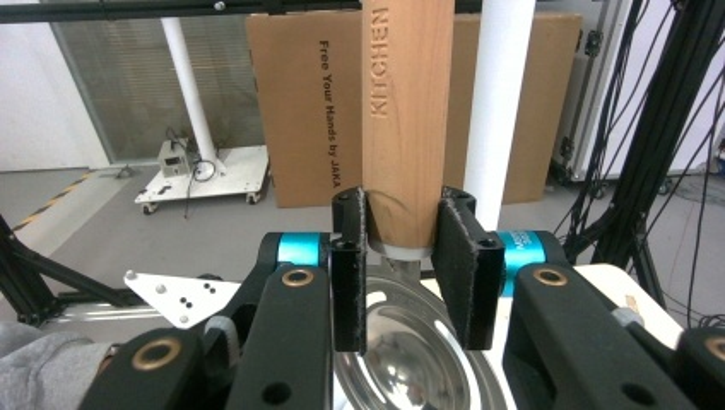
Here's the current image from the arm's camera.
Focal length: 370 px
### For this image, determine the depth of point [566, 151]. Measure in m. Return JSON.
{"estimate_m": 1.94}

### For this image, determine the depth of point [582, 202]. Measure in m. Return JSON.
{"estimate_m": 1.15}

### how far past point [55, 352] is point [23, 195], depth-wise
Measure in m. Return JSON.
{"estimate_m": 1.91}

